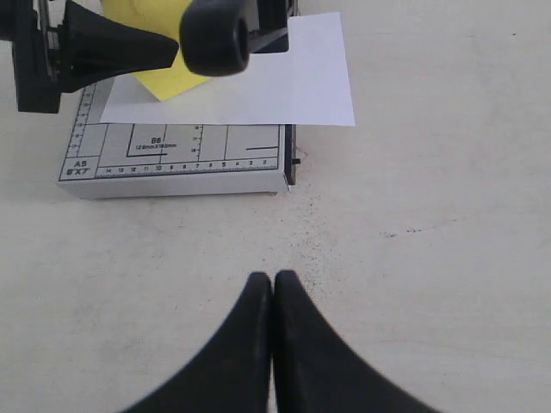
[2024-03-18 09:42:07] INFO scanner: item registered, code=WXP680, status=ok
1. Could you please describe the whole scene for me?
A pale, worn-looking surface fills most of the view, with a grey box-like object near the upper left. A white sheet and a yellow item lie over the box, and black gripper-like parts reach in above them. Two dark fingers, most likely the camera's own gripper, point up from the bottom edge.
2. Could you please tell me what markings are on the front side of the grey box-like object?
Black lines and printed lettering
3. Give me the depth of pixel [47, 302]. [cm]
about 32.3 cm
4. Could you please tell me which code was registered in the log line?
WXP680
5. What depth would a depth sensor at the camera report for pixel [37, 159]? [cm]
about 38.7 cm
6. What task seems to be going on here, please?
Apparently handling items on top of a box
